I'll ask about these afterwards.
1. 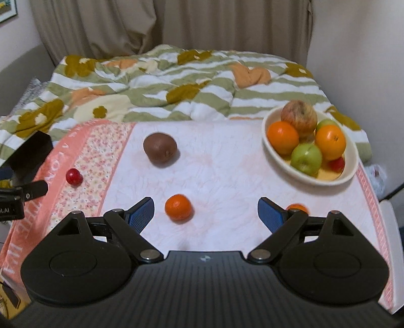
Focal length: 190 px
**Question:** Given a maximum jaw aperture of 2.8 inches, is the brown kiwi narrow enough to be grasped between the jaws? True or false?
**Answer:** True

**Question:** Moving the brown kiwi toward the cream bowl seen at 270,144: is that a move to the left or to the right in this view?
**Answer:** Right

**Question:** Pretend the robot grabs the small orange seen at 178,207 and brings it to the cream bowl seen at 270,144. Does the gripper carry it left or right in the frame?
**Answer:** Right

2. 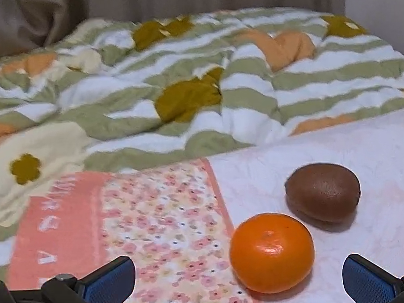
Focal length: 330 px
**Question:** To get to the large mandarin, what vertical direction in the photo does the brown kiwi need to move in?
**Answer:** Down

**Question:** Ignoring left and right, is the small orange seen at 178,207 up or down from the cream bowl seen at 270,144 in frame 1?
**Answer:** Down

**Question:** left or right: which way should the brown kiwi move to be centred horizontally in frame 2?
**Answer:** Left

